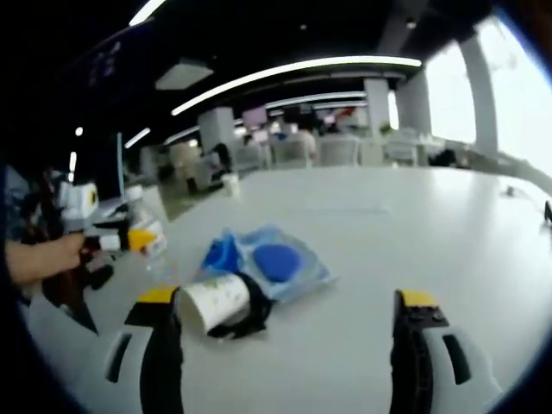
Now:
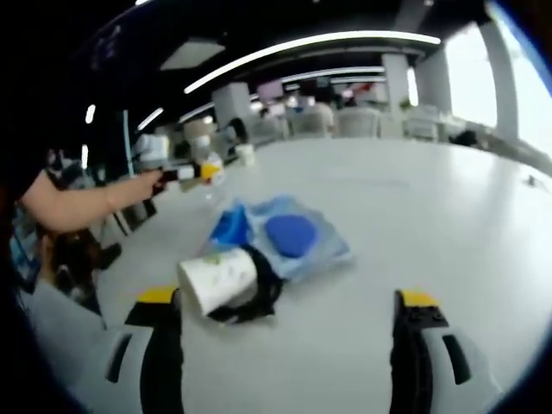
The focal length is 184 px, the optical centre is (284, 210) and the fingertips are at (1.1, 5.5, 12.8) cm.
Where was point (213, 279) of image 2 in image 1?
[213, 300]
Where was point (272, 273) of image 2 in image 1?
[262, 295]
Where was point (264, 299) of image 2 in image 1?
[256, 317]
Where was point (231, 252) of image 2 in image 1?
[226, 277]
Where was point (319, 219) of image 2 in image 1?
[302, 248]
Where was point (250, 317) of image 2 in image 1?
[245, 333]
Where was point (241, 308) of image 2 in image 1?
[236, 325]
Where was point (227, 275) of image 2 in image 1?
[224, 297]
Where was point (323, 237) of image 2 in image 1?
[306, 264]
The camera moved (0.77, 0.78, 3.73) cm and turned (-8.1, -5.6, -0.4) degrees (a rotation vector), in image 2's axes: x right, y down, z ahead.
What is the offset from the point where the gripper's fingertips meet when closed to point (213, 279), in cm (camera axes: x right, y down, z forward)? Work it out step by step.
Match in image 1: (213, 300)
Lens distortion: too large to triangulate
Depth ≈ 16.8 cm
Right of the camera ≈ -7.2 cm
Down from the camera ≈ 7.0 cm
From the fingertips = (right, down, depth) − fingertips = (-7.2, 7.0, 16.8) − (1.1, 5.5, 12.8) = (-8.3, 1.5, 4.0) cm
Between the fingers? no
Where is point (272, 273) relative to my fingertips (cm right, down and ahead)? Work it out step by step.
Match in image 1: (262, 295)
Lens distortion: small
Corrected for the turn = (262, 295) rotated by (8.1, 5.6, 0.4) degrees = (280, 265)
Shift in x = 280 − 272 = 8 px, too small to triangulate
Depth ≈ 21.8 cm
Right of the camera ≈ -1.5 cm
Down from the camera ≈ 7.9 cm
From the fingertips = (right, down, depth) − fingertips = (-1.5, 7.9, 21.8) − (1.1, 5.5, 12.8) = (-2.6, 2.4, 9.0) cm
Between the fingers? no
